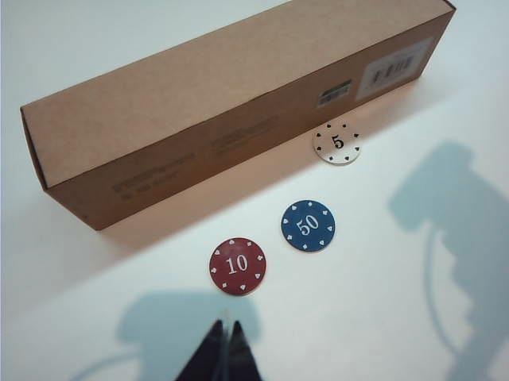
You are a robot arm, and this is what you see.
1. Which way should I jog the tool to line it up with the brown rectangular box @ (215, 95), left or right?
left
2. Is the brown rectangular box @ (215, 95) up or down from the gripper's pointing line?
up
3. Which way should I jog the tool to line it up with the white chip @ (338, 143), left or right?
right
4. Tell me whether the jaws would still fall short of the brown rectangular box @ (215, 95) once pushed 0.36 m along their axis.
no
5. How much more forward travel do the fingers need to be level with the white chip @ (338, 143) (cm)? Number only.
20.5
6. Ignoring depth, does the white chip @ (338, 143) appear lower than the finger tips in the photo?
no
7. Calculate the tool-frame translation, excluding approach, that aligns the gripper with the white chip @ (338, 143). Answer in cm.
6.8 right, 2.6 down
